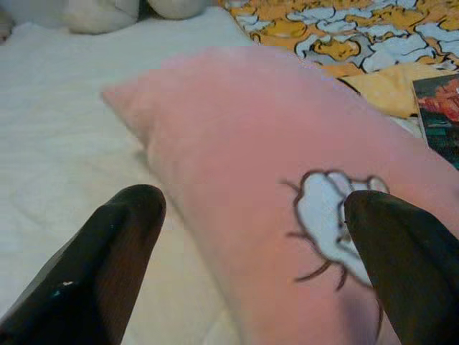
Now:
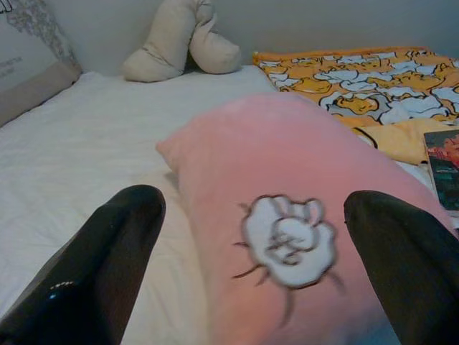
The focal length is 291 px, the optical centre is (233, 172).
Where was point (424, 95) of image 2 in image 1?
[408, 34]
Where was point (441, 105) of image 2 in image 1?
[427, 44]
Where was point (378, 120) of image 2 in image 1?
[360, 67]
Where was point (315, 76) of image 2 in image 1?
[288, 16]
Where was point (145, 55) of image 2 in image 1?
[91, 1]
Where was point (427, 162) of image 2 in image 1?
[418, 115]
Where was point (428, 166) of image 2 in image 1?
[418, 120]
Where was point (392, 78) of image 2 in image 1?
[372, 15]
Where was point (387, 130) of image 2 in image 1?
[372, 79]
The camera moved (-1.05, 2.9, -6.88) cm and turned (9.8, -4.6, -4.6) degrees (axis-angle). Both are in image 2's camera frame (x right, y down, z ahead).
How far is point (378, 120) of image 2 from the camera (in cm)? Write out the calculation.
In image 1: (360, 67)
Lens distortion: small
Without the rotation = (360, 67) rotated by (-9.8, 4.6, 4.6) degrees = (389, 129)
Parallax in x = 389 - 378 = 11 px
Pixels from centre = 389 - 233 = 156 px
Depth = (focal length * move right - pixels from centre * move ahead) / parallax = (291 * (-1.05) - 156 * (-6.88)) / 11 = (-305.55 - (-1073.28)) / 11 = 767.73 / 11 = 69.8 cm
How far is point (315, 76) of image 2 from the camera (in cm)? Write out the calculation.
In image 1: (288, 16)
Lens distortion: small
Without the rotation = (288, 16) rotated by (-9.8, 4.6, 4.6) degrees = (318, 78)
Parallax in x = 318 - 315 = 3 px, too small to triangulate
Estimated depth ~ 103.8 cm
